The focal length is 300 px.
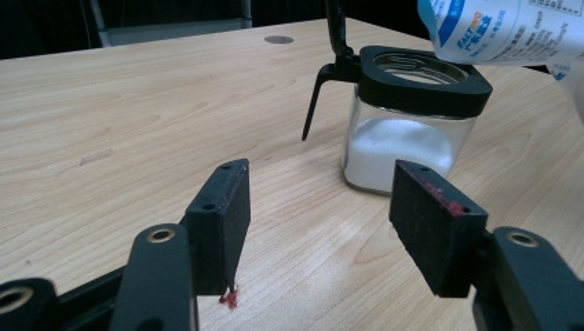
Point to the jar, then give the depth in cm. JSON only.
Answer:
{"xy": [405, 146], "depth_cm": 18.5}

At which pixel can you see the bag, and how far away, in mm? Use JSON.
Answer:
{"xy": [503, 28], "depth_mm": 162}

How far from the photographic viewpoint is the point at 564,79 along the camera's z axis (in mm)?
179

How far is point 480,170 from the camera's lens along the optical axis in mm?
241

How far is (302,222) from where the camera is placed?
7.40 inches

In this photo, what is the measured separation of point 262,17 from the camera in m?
1.75

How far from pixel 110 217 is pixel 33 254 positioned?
0.129 feet

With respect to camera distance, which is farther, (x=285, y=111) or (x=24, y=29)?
(x=24, y=29)

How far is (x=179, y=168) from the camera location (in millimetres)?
223

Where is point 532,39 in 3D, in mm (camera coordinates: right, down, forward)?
(132, -70, 163)

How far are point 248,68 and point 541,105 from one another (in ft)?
1.18

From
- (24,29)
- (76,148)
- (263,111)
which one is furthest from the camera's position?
(24,29)

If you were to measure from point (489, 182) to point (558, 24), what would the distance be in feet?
0.37

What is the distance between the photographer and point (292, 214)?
0.632ft

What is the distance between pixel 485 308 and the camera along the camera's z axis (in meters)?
0.06

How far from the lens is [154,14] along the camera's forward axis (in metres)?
1.50

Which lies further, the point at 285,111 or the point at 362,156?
the point at 285,111

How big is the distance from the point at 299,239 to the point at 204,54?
344 millimetres

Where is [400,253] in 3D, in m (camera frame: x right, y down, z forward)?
(0.062, 0.050, 0.173)
